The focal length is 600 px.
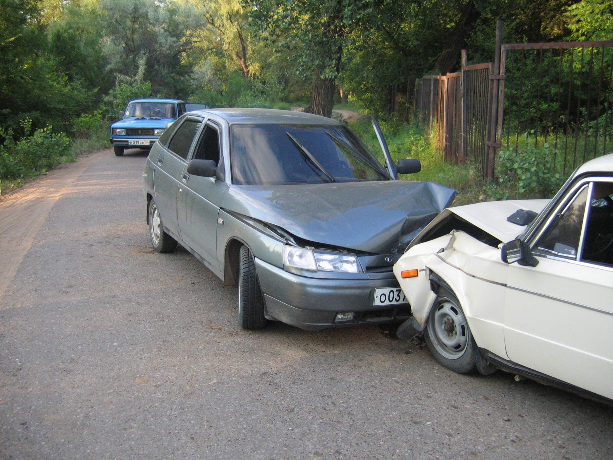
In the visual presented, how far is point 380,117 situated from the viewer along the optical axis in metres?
22.4

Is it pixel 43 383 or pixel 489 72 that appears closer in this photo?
pixel 43 383

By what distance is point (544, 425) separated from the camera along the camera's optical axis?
11.0 ft

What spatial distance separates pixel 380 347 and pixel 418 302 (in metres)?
0.56

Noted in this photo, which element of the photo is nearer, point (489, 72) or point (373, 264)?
point (373, 264)

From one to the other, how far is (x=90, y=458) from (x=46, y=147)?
51.0 feet

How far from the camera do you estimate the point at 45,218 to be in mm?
9320

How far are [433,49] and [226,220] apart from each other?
18.6m

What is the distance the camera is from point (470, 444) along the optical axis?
10.4 feet

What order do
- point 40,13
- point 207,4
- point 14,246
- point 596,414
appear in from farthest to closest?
point 207,4
point 40,13
point 14,246
point 596,414

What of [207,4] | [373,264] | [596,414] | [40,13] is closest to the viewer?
[596,414]

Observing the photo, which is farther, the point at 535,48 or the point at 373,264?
the point at 535,48

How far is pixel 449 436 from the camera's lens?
3.25 metres

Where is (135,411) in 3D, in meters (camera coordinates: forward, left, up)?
(3.49, 1.00, -1.05)

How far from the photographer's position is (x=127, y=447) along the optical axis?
3.12 metres

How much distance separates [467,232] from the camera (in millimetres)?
4203

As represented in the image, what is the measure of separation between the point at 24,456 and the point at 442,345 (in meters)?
2.61

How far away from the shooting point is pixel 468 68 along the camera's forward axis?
1025cm

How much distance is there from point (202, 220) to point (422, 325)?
2246 mm

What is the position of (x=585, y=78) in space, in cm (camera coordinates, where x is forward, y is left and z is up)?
(1287, -596, 323)

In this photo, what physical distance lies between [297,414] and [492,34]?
19.0 meters

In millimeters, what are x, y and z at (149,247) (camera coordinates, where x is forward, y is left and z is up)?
(7445, 1943, -219)

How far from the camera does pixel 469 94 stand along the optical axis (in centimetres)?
1032
